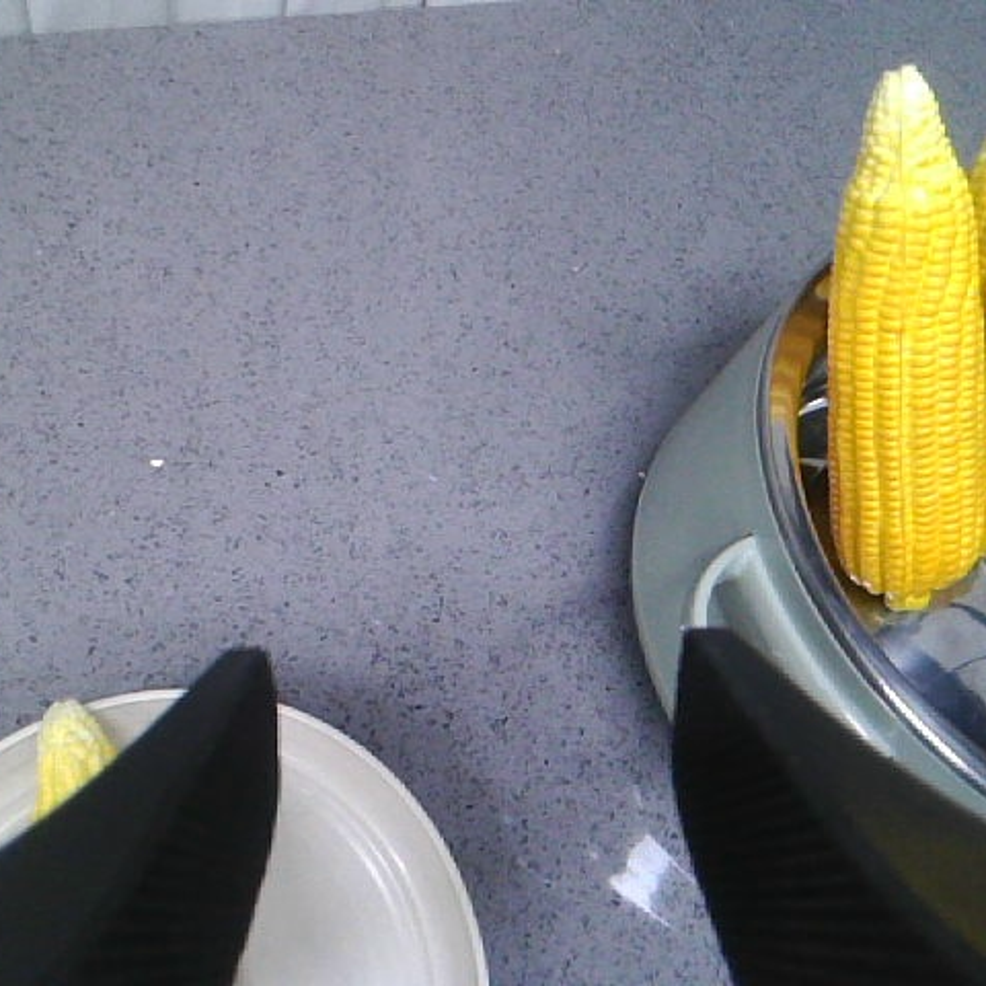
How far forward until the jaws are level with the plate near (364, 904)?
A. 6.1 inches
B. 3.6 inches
A
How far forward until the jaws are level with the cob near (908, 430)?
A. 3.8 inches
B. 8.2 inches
B
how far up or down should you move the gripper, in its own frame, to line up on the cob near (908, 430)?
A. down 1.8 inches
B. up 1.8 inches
A
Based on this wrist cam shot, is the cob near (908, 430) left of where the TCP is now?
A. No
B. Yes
A
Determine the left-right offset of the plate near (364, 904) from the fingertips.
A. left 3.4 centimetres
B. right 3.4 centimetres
A
